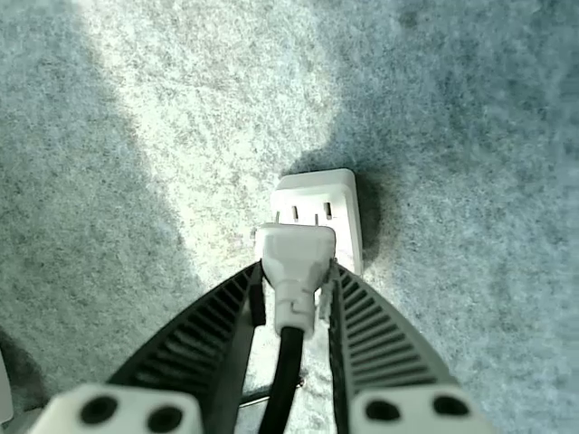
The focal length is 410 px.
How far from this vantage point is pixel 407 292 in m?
0.168

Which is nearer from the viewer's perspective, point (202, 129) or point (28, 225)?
point (202, 129)

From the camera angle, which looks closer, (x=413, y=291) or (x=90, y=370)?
(x=413, y=291)

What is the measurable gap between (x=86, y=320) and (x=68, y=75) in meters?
0.121

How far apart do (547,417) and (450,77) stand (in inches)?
6.04

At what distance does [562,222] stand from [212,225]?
0.135 m

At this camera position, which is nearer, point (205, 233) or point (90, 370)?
point (205, 233)

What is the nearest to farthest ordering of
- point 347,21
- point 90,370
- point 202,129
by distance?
point 347,21 → point 202,129 → point 90,370

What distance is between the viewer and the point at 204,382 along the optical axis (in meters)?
0.084

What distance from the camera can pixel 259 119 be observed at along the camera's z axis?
15.7 cm

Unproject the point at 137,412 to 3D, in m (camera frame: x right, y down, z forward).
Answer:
(-0.027, 0.034, 0.072)

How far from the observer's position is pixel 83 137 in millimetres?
174

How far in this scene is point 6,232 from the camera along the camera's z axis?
0.658ft

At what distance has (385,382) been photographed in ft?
0.270

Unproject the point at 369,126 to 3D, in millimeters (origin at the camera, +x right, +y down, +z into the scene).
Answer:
(29, -33, 149)

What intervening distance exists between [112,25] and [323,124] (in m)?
0.088

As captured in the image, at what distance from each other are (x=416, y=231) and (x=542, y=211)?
0.143 feet

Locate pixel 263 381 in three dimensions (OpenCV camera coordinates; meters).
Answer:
(-0.013, 0.081, 0.203)

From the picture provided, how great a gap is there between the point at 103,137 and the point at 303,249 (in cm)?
10.5

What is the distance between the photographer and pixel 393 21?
136mm

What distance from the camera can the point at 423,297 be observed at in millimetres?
168

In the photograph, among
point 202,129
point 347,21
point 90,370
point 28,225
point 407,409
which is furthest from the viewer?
point 90,370

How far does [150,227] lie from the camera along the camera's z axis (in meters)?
0.184
